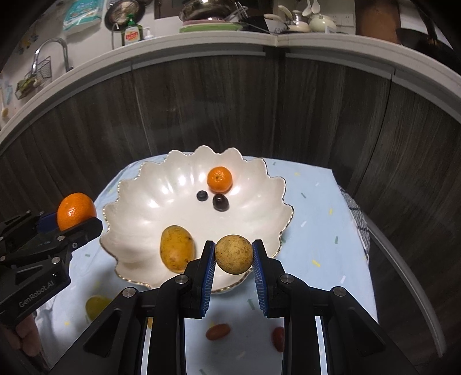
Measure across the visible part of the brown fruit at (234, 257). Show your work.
Actual size: about 2.5 cm
Edge pixels: (234, 234), (234, 274)
Apparent size = 274 - 234 = 40 px
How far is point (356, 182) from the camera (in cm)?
35.1
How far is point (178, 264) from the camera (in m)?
0.208
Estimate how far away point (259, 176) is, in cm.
30.3
